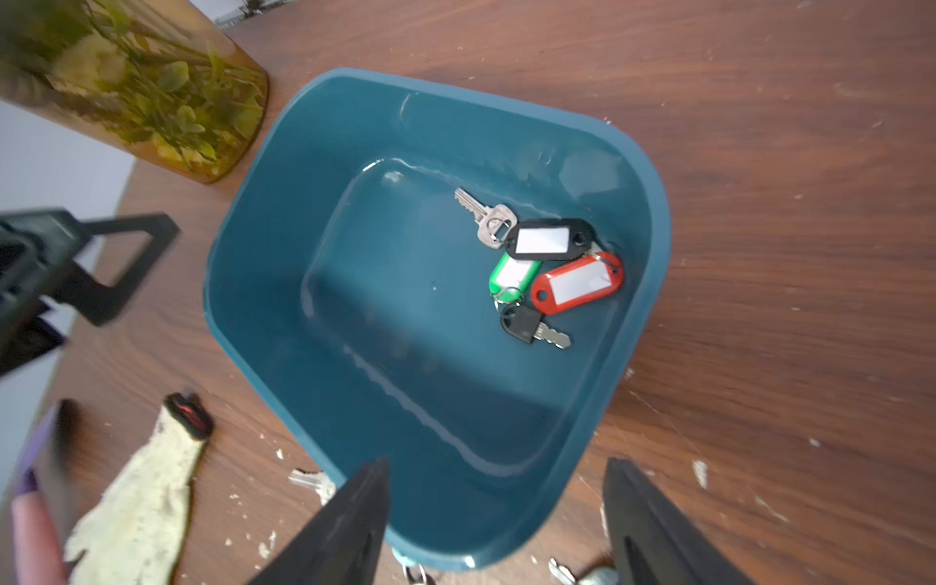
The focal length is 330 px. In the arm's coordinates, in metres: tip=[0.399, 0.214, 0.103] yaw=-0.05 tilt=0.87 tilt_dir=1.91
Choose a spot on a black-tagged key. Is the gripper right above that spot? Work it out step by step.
Black-tagged key: pixel (537, 238)
Going straight down, the gripper lands at: (547, 451)
Offset right in the picture ≈ 0.004 m
Offset up in the picture ≈ 0.104 m
Picture right, in the arm's axes = (cos(yaw), sin(yaw)) = (cos(-0.05), sin(-0.05)) = (0.999, -0.050)
Picture up, in the arm's axes = (-sin(yaw), cos(yaw)) = (0.050, 0.999)
Move = offset right × picture right + offset up × picture up = 0.004 × (0.999, -0.050) + 0.104 × (0.050, 0.999) = (0.009, 0.104) m
New position = tip + move = (0.399, 0.214) + (0.009, 0.104) = (0.408, 0.318) m
Length of the move = √(0.009² + 0.104²) = 0.104 m
Lined up (within 0.02 m)? 0.104 ≥ 0.02, so no
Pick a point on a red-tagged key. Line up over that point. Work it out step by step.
Red-tagged key: pixel (583, 281)
Going straight down, the gripper lands at: (547, 451)
Offset right in the picture ≈ 0.026 m
Offset up in the picture ≈ 0.077 m
Picture right, in the arm's axes = (cos(yaw), sin(yaw)) = (cos(-0.05), sin(-0.05)) = (0.999, -0.050)
Picture up, in the arm's axes = (-sin(yaw), cos(yaw)) = (0.050, 0.999)
Move = offset right × picture right + offset up × picture up = 0.026 × (0.999, -0.050) + 0.077 × (0.050, 0.999) = (0.030, 0.076) m
New position = tip + move = (0.399, 0.214) + (0.030, 0.076) = (0.429, 0.290) m
Length of the move = √(0.030² + 0.076²) = 0.082 m
Already lined up (within 0.02 m)? 0.082 ≥ 0.02, so no
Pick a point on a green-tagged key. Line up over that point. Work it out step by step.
Green-tagged key: pixel (512, 277)
Going straight down, the gripper lands at: (547, 451)
Offset right in the picture ≈ -0.012 m
Offset up in the picture ≈ 0.085 m
Picture right, in the arm's axes = (cos(yaw), sin(yaw)) = (cos(-0.05), sin(-0.05)) = (0.999, -0.050)
Picture up, in the arm's axes = (-sin(yaw), cos(yaw)) = (0.050, 0.999)
Move = offset right × picture right + offset up × picture up = -0.012 × (0.999, -0.050) + 0.085 × (0.050, 0.999) = (-0.008, 0.086) m
New position = tip + move = (0.399, 0.214) + (-0.008, 0.086) = (0.391, 0.300) m
Length of the move = √((-0.008)² + 0.086²) = 0.086 m
Already lined up (within 0.02 m)? 0.086 ≥ 0.02, so no
